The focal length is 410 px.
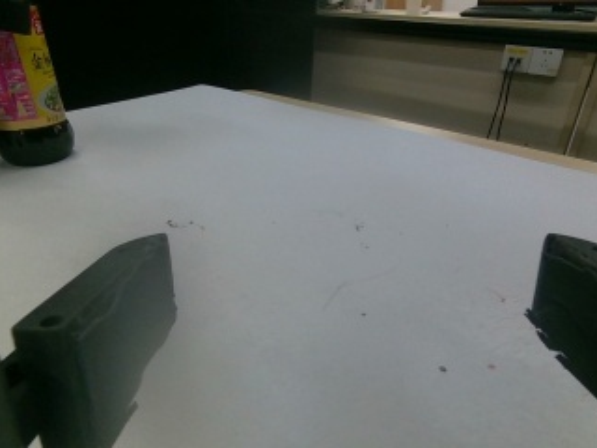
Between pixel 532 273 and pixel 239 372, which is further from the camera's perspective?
pixel 532 273

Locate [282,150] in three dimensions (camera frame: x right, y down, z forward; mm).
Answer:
(-16, -75, 414)

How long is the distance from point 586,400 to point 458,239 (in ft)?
0.402

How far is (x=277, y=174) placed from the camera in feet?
1.187

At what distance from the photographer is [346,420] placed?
6.11 inches

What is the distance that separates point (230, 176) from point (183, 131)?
146 millimetres

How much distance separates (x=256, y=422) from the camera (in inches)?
6.15

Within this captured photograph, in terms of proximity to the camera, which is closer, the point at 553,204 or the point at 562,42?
the point at 553,204

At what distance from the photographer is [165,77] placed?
40.28 inches

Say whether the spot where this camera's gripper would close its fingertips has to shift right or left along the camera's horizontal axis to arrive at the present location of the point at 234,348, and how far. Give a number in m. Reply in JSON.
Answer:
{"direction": "left", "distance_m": 0.043}

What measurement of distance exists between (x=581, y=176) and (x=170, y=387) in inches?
14.85

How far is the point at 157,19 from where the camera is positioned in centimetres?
96.0

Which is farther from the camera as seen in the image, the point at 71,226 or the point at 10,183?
the point at 10,183

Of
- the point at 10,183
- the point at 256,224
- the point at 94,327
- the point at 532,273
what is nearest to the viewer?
the point at 94,327

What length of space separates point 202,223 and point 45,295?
0.338 feet

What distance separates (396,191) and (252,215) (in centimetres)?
11.9

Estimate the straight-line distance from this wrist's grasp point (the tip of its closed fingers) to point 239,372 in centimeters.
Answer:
9.5

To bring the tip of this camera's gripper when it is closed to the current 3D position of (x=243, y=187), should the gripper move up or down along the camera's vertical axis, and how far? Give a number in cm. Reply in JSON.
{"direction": "up", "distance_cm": 3.7}

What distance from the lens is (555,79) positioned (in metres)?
1.239

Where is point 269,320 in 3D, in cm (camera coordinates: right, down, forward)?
(-1.4, 4.8, 20.4)

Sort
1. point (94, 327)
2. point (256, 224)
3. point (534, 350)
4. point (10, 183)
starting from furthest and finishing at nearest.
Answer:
point (10, 183) → point (256, 224) → point (534, 350) → point (94, 327)

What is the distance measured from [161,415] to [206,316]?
55 millimetres

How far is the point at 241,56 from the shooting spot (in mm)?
1174

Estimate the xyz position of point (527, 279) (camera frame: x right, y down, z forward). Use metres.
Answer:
(0.132, 0.032, 0.227)

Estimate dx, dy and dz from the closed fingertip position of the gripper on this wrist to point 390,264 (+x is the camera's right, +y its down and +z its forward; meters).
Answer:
(0.042, 0.018, 0.131)

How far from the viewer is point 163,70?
3.316ft

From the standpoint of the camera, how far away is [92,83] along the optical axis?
0.900m
